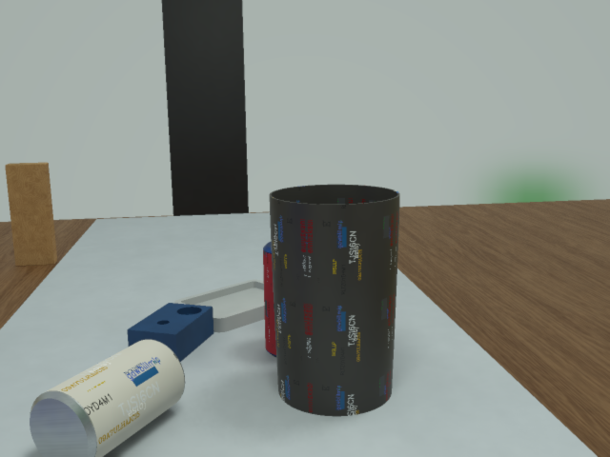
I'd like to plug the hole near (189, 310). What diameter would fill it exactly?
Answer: 0.029 m
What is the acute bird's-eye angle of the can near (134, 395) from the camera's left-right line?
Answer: 65 degrees
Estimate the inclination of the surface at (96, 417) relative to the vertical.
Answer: 27 degrees
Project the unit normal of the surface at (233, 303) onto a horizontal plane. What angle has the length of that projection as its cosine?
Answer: 90 degrees
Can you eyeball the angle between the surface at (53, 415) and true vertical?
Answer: 0 degrees
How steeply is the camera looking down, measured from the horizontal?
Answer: 12 degrees
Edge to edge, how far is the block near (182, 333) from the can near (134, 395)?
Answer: 0.084 m
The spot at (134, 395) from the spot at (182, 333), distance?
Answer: 0.182 m
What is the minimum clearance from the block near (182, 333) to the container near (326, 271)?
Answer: 0.120 m
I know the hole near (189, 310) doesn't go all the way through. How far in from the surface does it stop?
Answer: 0.008 m
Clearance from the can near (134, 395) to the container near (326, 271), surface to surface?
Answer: 0.088 m
